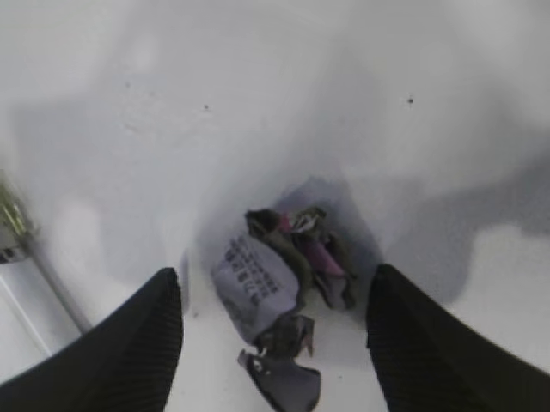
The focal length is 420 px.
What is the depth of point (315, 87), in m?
0.110
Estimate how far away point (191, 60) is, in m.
0.111
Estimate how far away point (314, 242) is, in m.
0.102
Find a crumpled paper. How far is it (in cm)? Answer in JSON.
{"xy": [276, 284], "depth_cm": 9.8}
